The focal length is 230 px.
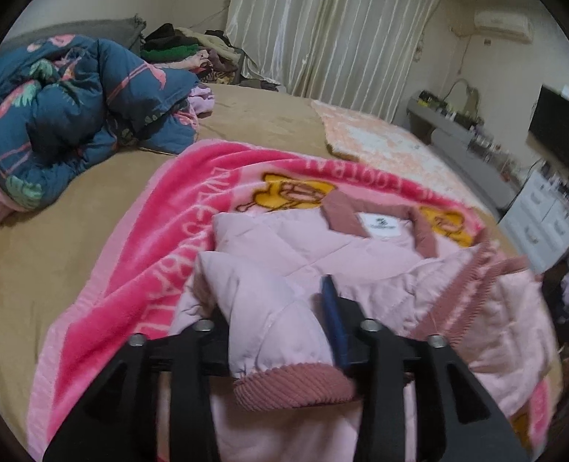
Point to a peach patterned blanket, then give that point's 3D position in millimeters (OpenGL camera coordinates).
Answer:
[378, 149], at (371, 322, -799)

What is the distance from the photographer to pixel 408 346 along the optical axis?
2.72 inches

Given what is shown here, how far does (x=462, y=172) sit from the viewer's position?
4.605 ft

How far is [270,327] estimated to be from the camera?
0.07m

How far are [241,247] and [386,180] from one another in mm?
438

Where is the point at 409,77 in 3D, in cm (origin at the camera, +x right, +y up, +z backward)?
(147.1, 181.5, -191.5)

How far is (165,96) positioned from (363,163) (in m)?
0.59

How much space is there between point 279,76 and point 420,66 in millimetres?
1720

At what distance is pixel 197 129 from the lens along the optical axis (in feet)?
1.92

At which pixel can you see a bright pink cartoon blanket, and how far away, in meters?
[146,252], 0.270 meters

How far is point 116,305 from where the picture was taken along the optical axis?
189 millimetres

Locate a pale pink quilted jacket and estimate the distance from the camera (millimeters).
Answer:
(286, 244), 243 millimeters

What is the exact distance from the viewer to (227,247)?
0.23m

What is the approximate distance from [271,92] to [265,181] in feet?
3.64

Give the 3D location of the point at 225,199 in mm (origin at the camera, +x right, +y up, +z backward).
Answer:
(-98, 52, -366)

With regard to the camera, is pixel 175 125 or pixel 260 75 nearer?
pixel 175 125

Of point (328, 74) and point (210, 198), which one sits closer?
point (210, 198)

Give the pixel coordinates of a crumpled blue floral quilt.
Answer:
(65, 116)

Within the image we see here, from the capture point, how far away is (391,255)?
0.840 ft

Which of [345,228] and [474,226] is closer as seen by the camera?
[345,228]

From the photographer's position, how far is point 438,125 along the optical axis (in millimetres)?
1700
